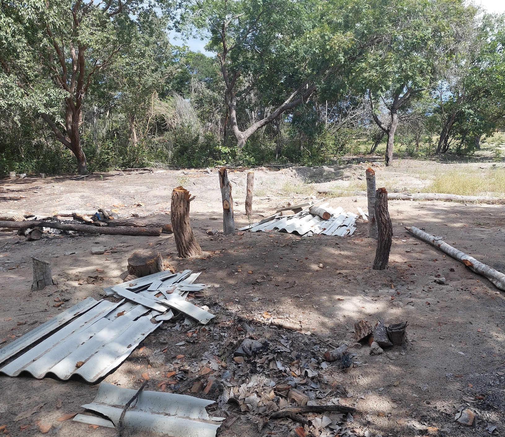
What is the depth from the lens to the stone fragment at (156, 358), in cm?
323.2
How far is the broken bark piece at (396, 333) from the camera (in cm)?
318.9
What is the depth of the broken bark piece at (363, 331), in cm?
336.1
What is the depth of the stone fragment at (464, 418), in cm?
239.8
